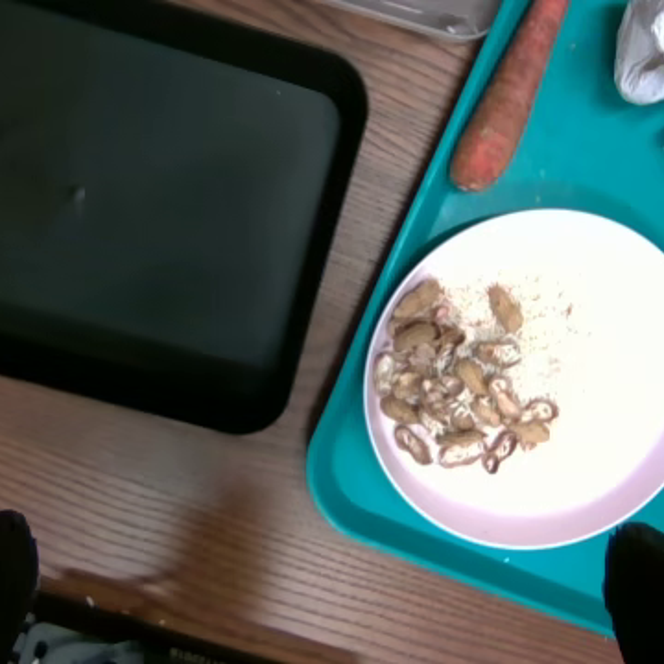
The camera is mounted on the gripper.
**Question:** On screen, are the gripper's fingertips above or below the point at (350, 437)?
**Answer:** Below.

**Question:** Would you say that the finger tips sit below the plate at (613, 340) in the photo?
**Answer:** Yes.

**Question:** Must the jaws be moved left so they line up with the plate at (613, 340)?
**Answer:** No.

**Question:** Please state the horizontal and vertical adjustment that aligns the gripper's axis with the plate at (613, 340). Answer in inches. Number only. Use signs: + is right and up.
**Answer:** (6.3, -2.9)

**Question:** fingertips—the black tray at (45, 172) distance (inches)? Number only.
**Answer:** 11.0

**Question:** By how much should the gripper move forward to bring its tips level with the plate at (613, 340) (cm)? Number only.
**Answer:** 22.3

